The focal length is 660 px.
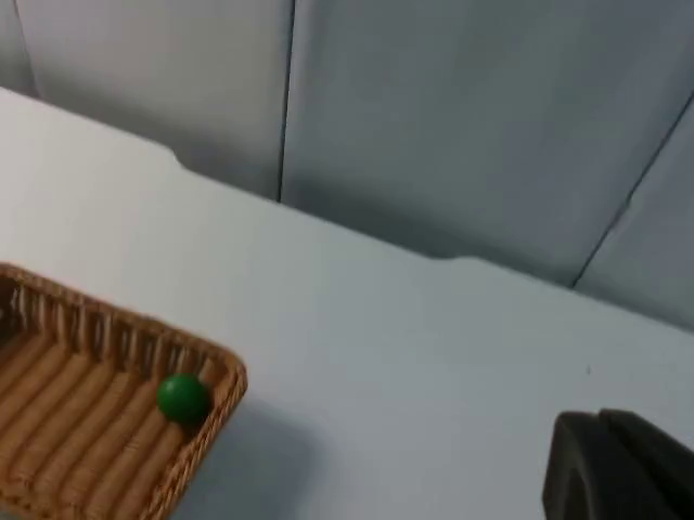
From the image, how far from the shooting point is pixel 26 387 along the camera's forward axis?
0.595 m

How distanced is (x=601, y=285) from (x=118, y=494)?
1.958 ft

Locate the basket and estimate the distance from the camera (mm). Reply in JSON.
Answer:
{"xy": [120, 316], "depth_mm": 593}

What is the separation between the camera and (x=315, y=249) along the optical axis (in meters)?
0.783

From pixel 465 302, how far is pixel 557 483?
25.96 inches

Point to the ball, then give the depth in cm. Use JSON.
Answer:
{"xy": [182, 398], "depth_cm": 57.1}

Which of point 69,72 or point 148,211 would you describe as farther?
point 69,72

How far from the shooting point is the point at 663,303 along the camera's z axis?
808 millimetres

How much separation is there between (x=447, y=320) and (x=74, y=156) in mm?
497

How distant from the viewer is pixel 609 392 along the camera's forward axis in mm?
712

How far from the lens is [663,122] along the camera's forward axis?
2.138 feet

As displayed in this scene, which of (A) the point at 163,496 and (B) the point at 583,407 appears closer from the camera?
(A) the point at 163,496

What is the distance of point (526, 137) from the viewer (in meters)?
0.714

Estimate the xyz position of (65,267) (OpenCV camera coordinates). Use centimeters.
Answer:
(-29.7, -1.3, 70.7)

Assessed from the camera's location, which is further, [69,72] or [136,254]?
[69,72]

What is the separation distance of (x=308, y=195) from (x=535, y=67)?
349 millimetres

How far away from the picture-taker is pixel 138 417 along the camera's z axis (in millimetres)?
588

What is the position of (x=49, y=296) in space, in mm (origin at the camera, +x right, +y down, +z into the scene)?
(-269, 16, 606)

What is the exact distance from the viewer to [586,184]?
73.0 cm
